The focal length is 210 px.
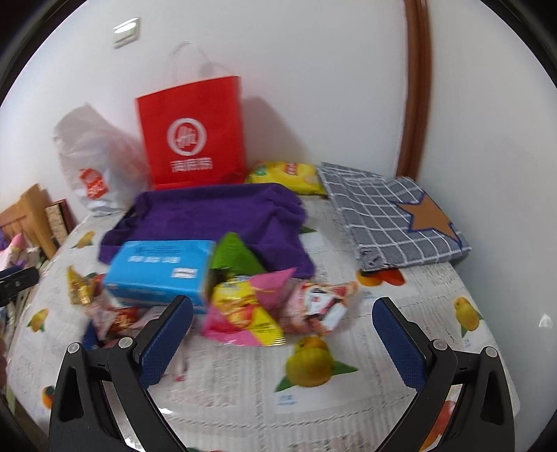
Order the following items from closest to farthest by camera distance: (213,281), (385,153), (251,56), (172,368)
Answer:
1. (172,368)
2. (213,281)
3. (251,56)
4. (385,153)

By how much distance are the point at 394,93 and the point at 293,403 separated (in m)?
0.685

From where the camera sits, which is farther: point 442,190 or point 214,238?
point 442,190

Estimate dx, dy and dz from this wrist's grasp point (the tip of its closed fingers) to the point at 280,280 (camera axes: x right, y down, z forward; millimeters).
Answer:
(-4, 8, 85)

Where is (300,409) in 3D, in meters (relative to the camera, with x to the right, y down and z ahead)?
(0.016, 0.158, 0.149)

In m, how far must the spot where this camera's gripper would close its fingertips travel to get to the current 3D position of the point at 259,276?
0.086

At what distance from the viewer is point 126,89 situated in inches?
14.62

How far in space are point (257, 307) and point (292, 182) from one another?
0.334m

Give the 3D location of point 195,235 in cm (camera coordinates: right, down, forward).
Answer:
(-15.5, -0.1, 35.8)

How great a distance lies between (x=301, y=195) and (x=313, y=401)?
0.400 m

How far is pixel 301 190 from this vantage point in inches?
18.36

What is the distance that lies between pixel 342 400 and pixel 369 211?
323mm

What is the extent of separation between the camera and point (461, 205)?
34.5 cm

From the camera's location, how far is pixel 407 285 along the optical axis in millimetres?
264

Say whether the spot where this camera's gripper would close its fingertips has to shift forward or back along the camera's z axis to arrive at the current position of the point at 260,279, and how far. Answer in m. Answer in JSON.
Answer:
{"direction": "forward", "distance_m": 0.078}

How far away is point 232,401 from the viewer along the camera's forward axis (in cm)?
15.4

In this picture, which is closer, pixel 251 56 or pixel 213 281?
pixel 213 281

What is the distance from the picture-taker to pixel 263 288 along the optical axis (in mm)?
203

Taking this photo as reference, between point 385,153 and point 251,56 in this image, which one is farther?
point 385,153

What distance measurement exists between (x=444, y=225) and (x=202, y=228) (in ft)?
1.544

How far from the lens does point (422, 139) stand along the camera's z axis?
1.485 feet

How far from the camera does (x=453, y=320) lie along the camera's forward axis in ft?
0.673

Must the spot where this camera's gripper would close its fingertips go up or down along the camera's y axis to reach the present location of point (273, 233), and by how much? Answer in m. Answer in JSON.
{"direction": "up", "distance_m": 0.042}

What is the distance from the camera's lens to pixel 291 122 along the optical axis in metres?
0.493

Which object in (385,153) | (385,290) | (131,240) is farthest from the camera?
(385,153)

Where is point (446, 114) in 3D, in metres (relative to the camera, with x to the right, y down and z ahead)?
(0.393, -0.293, 0.336)

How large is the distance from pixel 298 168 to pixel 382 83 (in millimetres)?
345
